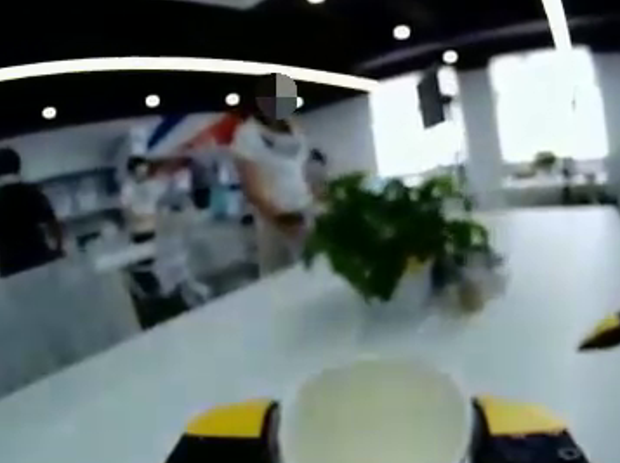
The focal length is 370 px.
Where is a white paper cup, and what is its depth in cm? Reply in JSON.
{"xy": [374, 430], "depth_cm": 9.7}
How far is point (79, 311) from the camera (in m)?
0.758
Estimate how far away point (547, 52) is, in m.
4.301
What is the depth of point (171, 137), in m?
4.879
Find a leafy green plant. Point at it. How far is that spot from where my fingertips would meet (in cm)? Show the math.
Where the fingertips would meet: at (356, 388), depth ≈ 12.4 cm
Leafy green plant: at (374, 231), depth ≈ 67.9 cm
Forward = object depth − fingertip depth = 67.9 − 12.4 = 55.5 cm
Right of the fingertips ≈ 2.1 cm
Down from the fingertips ≈ -7.7 cm
Straight-line distance = √(forward² + right² + down²) = √(55.5² + 2.1² + (-7.7)²) = 56.1 cm
